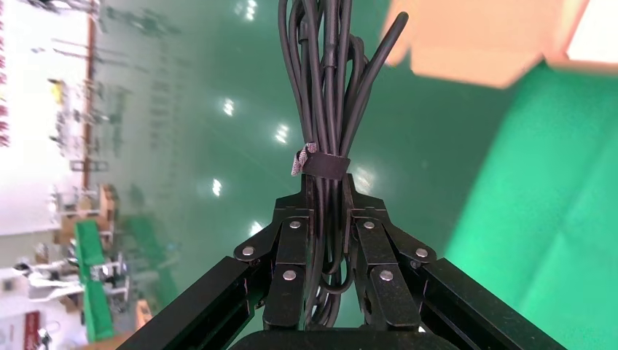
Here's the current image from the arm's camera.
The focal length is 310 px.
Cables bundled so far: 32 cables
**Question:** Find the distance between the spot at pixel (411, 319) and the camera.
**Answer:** approx. 3.1 inches

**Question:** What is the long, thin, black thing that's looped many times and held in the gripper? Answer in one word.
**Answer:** Cable

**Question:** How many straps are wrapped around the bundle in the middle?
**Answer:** One strap

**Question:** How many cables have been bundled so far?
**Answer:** 32 cables

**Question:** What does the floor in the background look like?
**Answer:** Shiny and green

